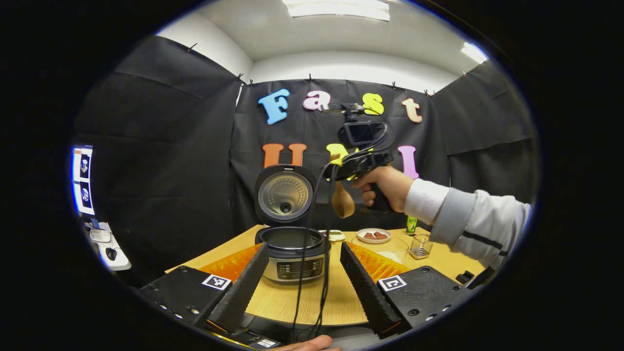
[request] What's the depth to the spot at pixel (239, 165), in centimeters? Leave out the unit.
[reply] 103.5
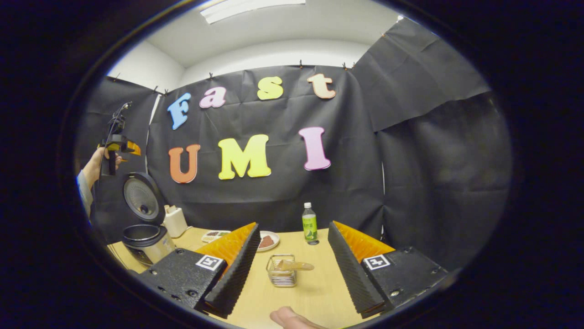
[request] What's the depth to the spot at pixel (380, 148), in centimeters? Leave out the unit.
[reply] 85.8
